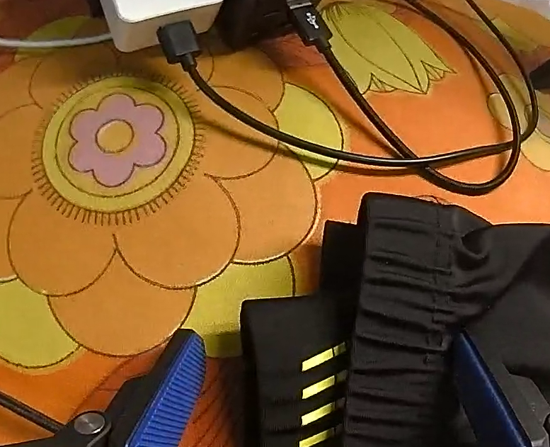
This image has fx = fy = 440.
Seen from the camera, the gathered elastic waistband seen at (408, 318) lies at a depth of 112 millimetres.
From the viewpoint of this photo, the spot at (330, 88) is 176 millimetres away.
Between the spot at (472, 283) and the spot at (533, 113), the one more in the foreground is the spot at (472, 283).
